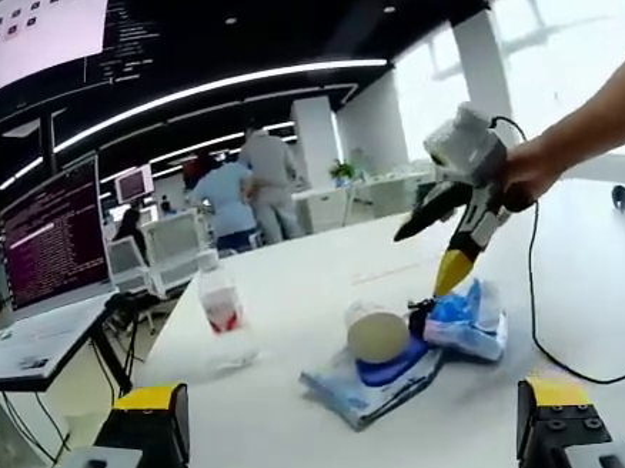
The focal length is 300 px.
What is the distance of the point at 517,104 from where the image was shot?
229.5 cm

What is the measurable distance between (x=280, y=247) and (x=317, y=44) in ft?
12.175

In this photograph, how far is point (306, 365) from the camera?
391 mm

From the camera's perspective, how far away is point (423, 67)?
3602mm

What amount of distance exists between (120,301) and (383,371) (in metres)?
0.415

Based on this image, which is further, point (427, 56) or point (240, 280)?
point (427, 56)

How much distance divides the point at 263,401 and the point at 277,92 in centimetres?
571.5

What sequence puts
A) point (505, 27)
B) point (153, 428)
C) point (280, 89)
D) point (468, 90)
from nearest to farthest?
point (153, 428) < point (505, 27) < point (468, 90) < point (280, 89)

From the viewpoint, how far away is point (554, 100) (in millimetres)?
1843

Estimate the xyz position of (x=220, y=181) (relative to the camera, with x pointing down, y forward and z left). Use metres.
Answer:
(-0.485, 2.679, 0.849)

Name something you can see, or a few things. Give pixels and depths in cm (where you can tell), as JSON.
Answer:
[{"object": "blue tissue pack", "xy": [464, 323], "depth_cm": 30.7}, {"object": "paper cup", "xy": [380, 334], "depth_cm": 33.3}, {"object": "clear water bottle", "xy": [223, 310]}, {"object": "black cable", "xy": [570, 370]}]

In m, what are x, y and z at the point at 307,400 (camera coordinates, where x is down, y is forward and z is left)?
(0.195, 0.320, 0.010)

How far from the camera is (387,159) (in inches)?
204.19

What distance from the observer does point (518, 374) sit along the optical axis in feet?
0.835

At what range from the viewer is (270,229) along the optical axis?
2.861 m

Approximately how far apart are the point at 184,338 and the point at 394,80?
4955mm

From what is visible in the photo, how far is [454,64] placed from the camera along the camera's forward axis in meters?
2.991

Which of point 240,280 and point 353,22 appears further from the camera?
point 353,22
